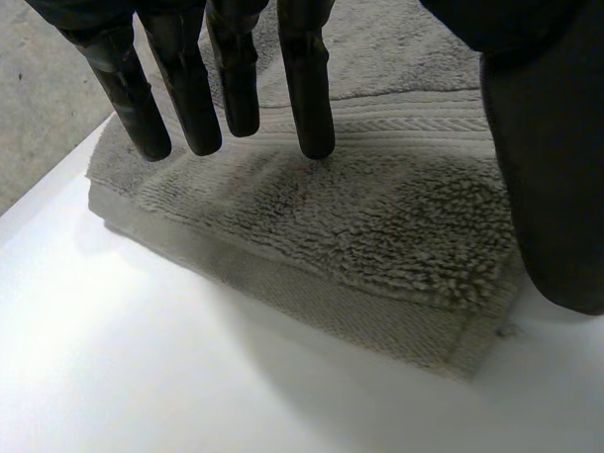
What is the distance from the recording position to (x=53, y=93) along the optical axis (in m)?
0.51

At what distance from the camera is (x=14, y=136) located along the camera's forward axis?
49.9 centimetres

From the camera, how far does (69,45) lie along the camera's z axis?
0.51 meters

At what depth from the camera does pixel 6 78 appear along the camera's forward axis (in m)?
0.48

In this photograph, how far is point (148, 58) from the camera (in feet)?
1.82

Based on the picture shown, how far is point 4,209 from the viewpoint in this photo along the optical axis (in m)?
0.51

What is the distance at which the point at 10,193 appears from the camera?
512 mm

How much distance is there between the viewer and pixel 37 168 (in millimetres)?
522

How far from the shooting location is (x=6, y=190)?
1.670 feet
